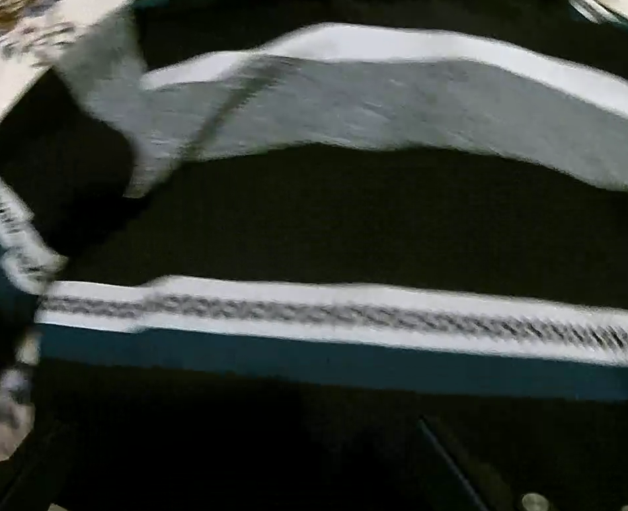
- distance camera to pixel (409, 228) (cm): 17
- nearer of pixel (331, 233) and pixel (340, 29): pixel (331, 233)
- depth excess of pixel (514, 48) over pixel (572, 253) (cm): 5
- farther from camera (pixel (96, 18) vs pixel (426, 322)): pixel (96, 18)
- pixel (340, 29) to pixel (96, 18) dist (cm): 24
- 3D dist pixel (514, 48) to pixel (331, 233) (cm): 18
